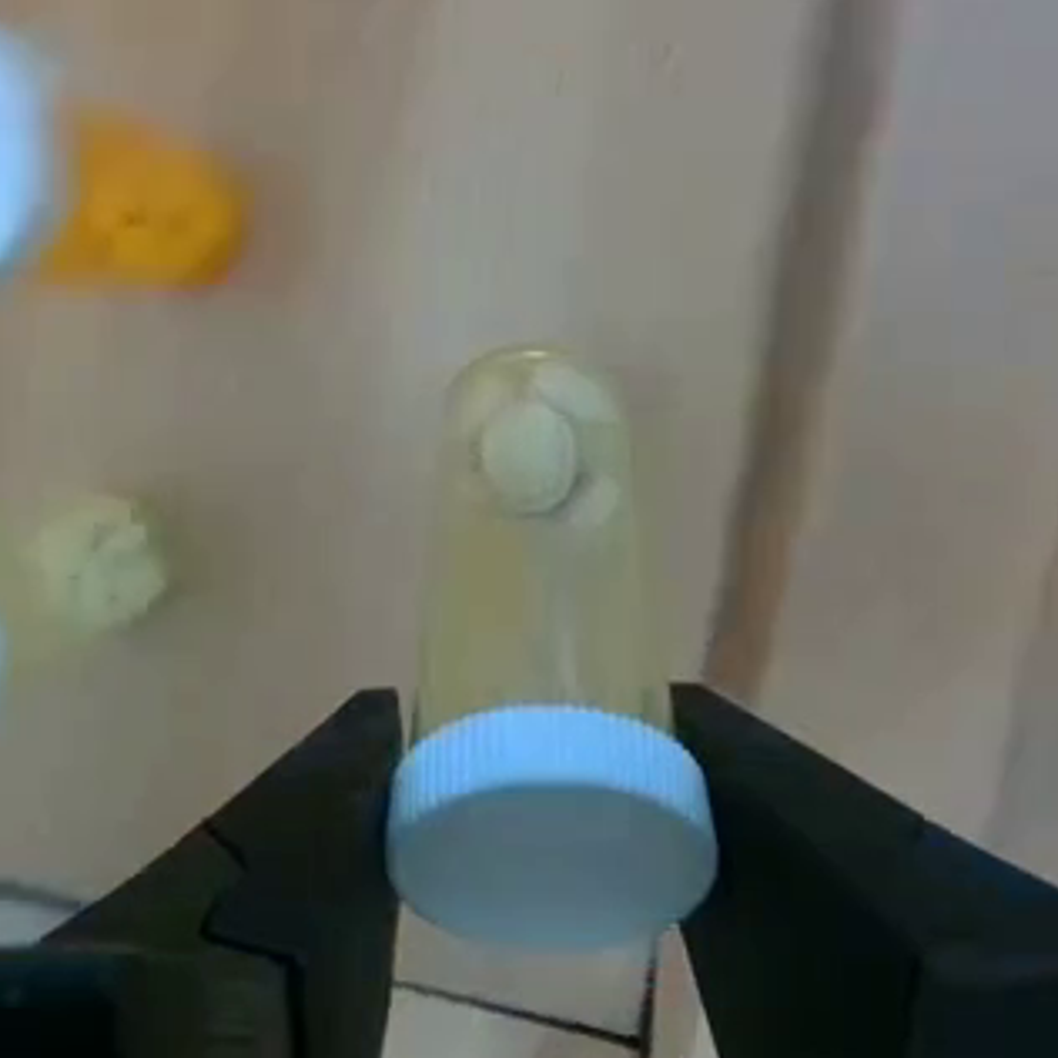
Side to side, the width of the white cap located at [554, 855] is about 1 in.
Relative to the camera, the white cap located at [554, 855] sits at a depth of 3 in.
